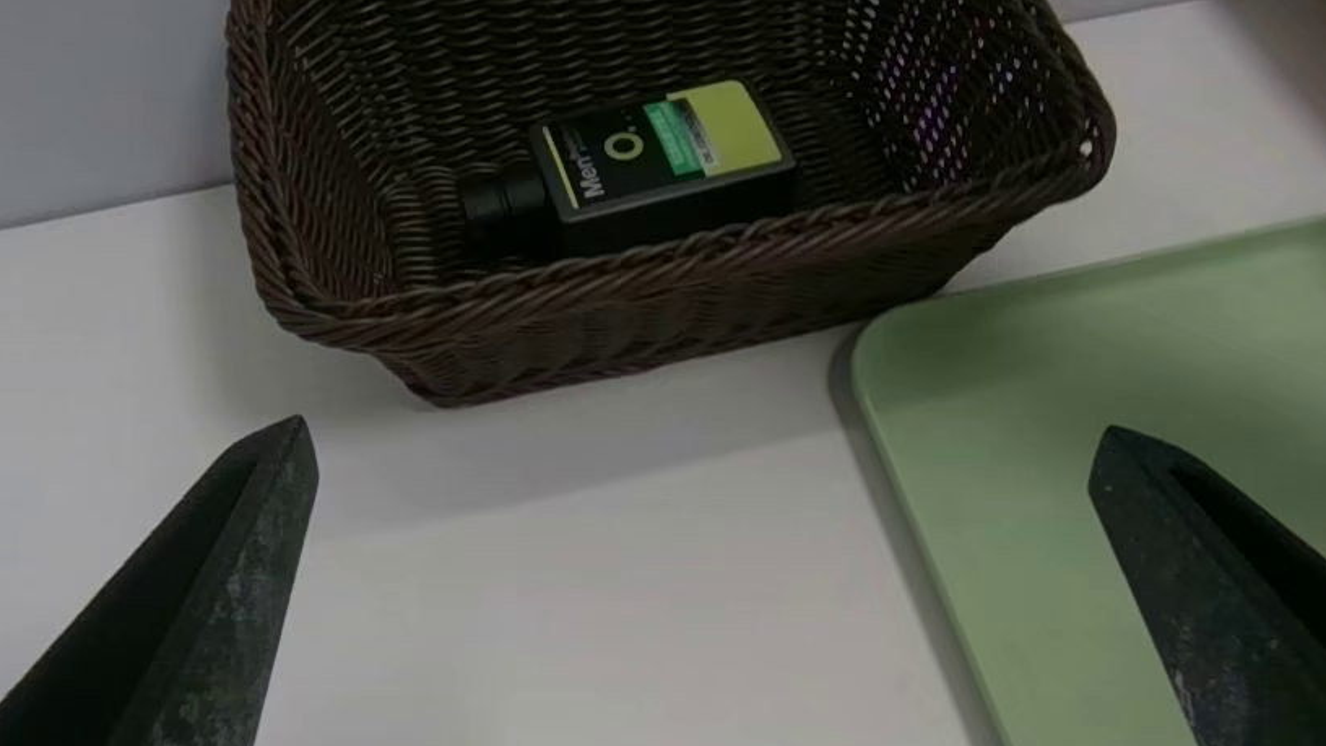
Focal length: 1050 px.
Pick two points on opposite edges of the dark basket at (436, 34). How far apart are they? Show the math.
Physical span ≈ 29.7 cm
Edge pixels: (240, 205), (1069, 41)
Apparent span = √((1069 - 240)² + (205 - 41)²) = 845 px
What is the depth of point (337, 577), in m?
0.393
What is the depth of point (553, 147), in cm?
43.1
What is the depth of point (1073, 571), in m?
0.377
